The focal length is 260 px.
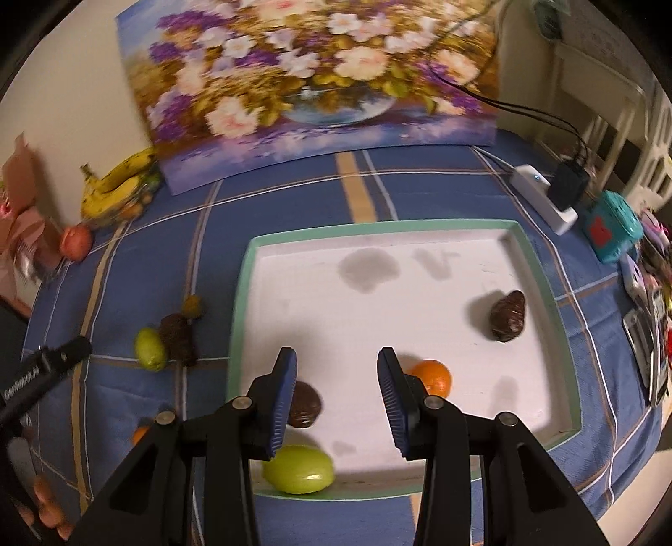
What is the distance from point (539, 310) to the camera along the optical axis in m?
0.197

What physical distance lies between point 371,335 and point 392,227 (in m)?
0.105

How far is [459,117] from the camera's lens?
314 mm

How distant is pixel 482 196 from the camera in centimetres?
28.8

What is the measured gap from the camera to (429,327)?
8.30 inches

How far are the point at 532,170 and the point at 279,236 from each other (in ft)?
1.240

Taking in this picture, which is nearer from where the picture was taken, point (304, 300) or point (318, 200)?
point (304, 300)

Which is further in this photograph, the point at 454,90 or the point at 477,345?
the point at 454,90

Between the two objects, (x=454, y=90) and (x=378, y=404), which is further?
(x=454, y=90)

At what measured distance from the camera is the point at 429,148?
1.152ft

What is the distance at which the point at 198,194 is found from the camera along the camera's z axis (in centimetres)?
35.2

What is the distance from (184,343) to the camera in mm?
211

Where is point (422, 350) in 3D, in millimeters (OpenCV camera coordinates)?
(73, 52, 202)

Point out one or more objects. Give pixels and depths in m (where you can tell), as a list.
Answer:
- large flower painting [311, 76]: 0.265 m
- bananas [114, 185]
- white green-rimmed tray [378, 229]: 0.243 m

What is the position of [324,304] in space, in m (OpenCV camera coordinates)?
(-0.009, 0.014, 0.232)

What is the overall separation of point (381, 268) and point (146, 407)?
28.6 centimetres

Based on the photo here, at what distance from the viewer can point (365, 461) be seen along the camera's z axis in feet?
0.536

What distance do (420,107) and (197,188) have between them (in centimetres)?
37.9
